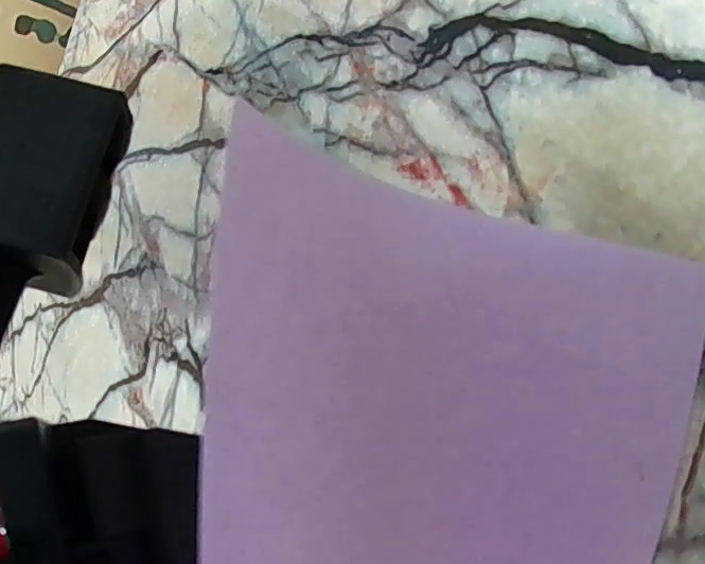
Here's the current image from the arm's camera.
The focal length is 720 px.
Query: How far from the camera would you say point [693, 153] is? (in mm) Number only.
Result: 129
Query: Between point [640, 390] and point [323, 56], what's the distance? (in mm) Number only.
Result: 159
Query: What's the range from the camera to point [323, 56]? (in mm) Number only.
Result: 234
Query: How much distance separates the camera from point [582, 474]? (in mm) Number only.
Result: 122
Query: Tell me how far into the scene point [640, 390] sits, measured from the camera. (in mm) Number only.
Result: 123
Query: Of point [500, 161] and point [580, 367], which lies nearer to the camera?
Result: point [580, 367]
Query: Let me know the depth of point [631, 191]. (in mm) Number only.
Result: 139
